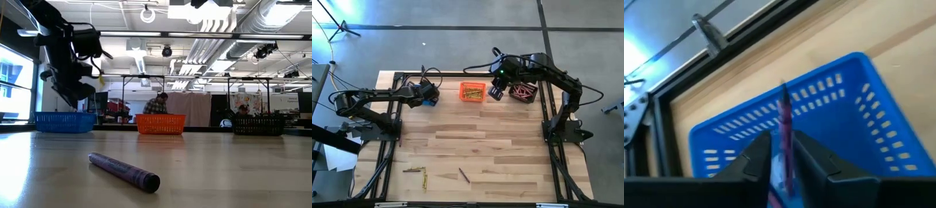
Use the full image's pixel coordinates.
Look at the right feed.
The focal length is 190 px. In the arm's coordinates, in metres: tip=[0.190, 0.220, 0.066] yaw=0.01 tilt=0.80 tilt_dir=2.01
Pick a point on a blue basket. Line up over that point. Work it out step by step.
Blue basket: pixel (852, 105)
Where the gripper would land: (809, 154)
Gap right in the picture: about 0.042 m
Gap up in the picture: about 0.038 m
Picture right, in the arm's axes = (cos(yaw), sin(yaw)) = (cos(0.01), sin(0.01)) = (1.000, 0.010)
Picture up, in the arm's axes = (-sin(yaw), cos(yaw)) = (-0.010, 1.000)
Move = gap right * picture right + gap up * picture up = 0.042 * (1.000, 0.010) + 0.038 * (-0.010, 1.000) = (0.042, 0.038) m
New position = tip + move = (0.190, 0.220) + (0.042, 0.038) = (0.232, 0.258) m
Length of the move = sqrt(0.042^2 + 0.038^2) = 0.057 m
Lined up before moving (within 0.02 m)? 0.057 >= 0.02, so no
